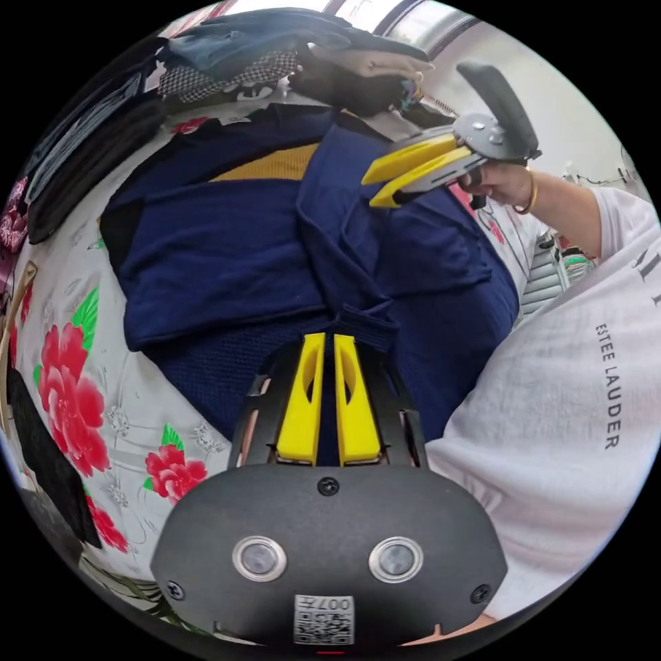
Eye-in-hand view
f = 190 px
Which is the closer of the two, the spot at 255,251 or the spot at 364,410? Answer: the spot at 364,410
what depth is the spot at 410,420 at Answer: roughly 7.1 centimeters
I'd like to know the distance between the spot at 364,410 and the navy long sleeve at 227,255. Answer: roughly 16.0 centimeters
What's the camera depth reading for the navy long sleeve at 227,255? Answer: roughly 14.5 centimeters
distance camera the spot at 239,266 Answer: roughly 14.6 centimeters
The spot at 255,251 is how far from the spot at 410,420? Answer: roughly 16.8 centimeters
